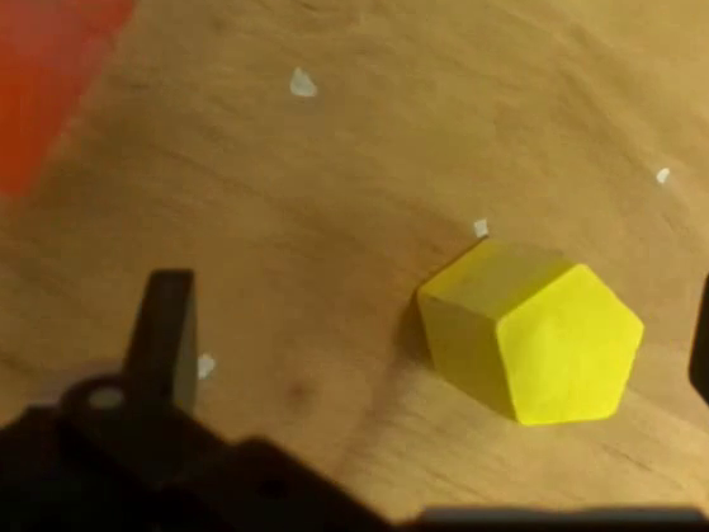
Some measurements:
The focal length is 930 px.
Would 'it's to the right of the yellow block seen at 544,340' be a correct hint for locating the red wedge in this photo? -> no
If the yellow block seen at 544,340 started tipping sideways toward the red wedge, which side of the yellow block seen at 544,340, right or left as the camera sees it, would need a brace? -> left
